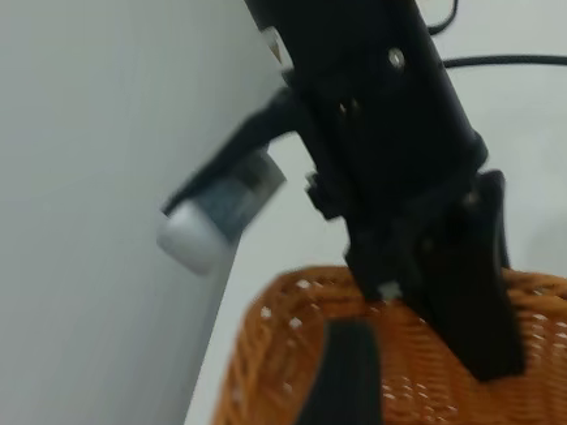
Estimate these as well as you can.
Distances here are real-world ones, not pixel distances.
**Can you estimate how far point (x=399, y=245) is from point (x=58, y=7)?**
55.0 cm

**What's the camera depth reading for point (x=140, y=266)?**
79.9 cm

**How far from the camera would you say point (x=363, y=76) is?**
27.6 cm

**In this image, which is closer: point (x=340, y=142) or point (x=58, y=7)?**
point (x=340, y=142)

**Which is nearer in depth, point (x=250, y=56) or point (x=399, y=245)?**
point (x=399, y=245)

**Depth estimate for point (x=128, y=243), please.**
79.0 cm

